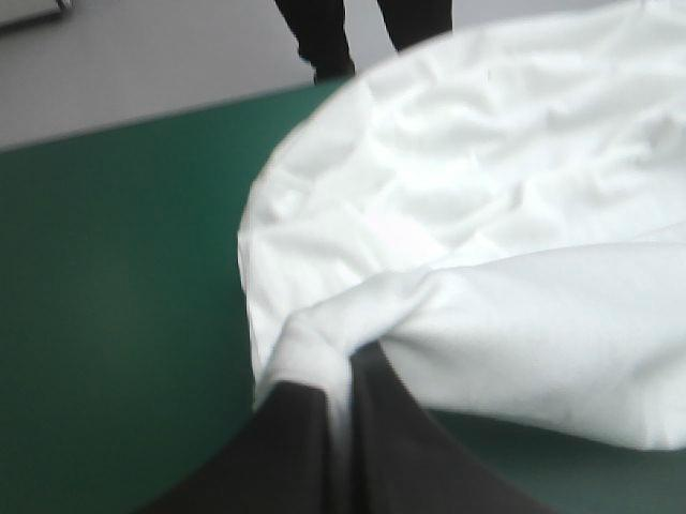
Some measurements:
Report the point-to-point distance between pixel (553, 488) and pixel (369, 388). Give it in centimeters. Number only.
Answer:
24
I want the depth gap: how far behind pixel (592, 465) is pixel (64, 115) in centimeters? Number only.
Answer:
135
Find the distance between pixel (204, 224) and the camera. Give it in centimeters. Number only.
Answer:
38
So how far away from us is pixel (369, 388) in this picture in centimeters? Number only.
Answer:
9
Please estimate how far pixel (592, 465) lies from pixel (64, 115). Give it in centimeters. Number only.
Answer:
173
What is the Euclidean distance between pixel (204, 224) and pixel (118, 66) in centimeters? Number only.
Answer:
155
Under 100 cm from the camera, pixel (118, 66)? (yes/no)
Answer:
no
